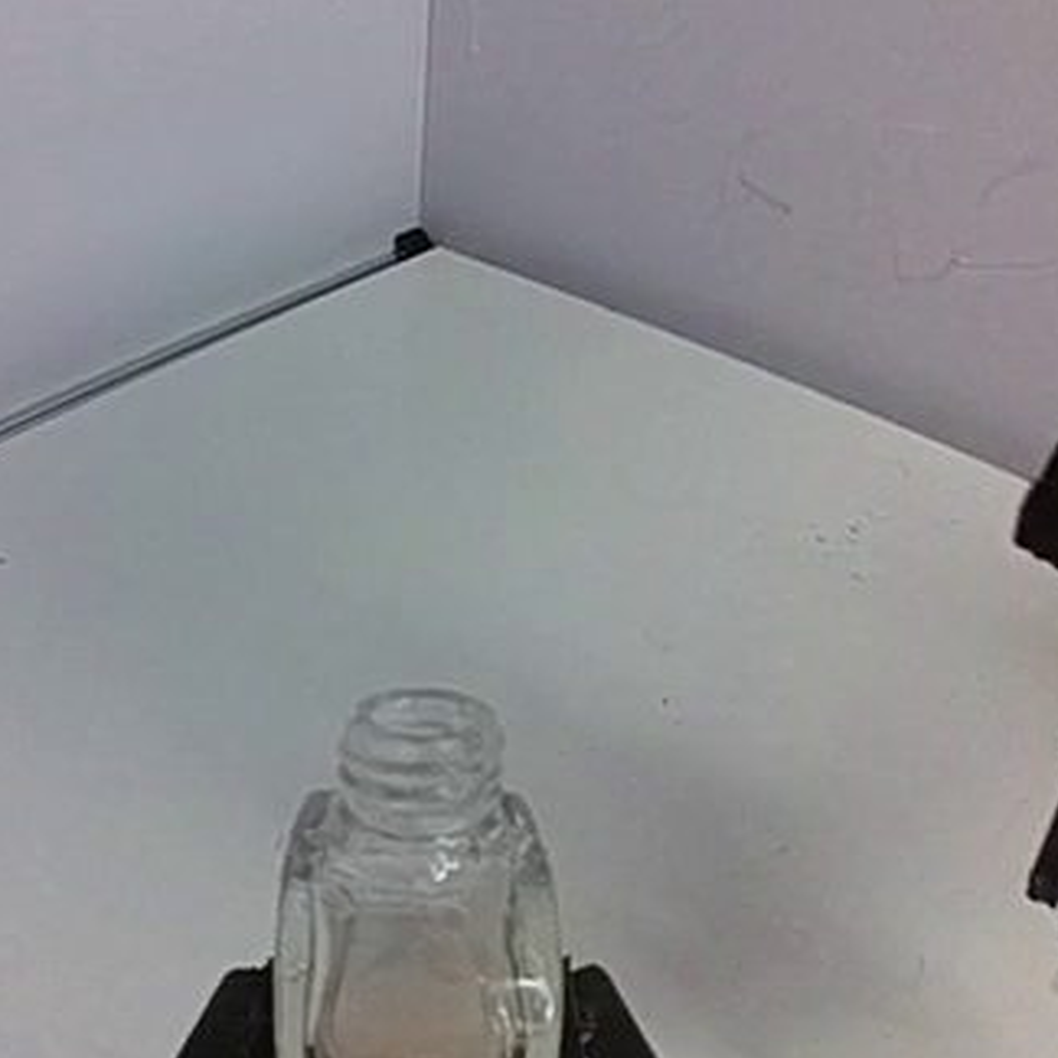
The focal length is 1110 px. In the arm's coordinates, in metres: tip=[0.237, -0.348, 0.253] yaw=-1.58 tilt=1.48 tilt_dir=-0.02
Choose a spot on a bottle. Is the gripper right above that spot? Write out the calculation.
Bottle: at (422, 945)
Spot straight below the gripper: (429, 1006)
Gap right in the image ≈ -0.002 m
Gap up in the image ≈ -0.002 m
Image right, in the arm's axes = (cos(yaw), sin(yaw)) = (cos(-1.58), sin(-1.58)) = (-0.009, -1.000)
Image up, in the arm's axes = (-sin(yaw), cos(yaw)) = (1.000, -0.009)
Move = gap right * image right + gap up * image up = -0.002 * (-0.009, -1.000) + (-0.002) * (1.000, -0.009) = (-0.002, 0.002) m
Target = tip + move = (0.237, -0.348) + (-0.002, 0.002) = (0.235, -0.346) m
Length of the move = sqrt((-0.002)^2 + 0.002^2) = 0.003 m
Lined up (within 0.02 m)? 0.003 < 0.02, so yes
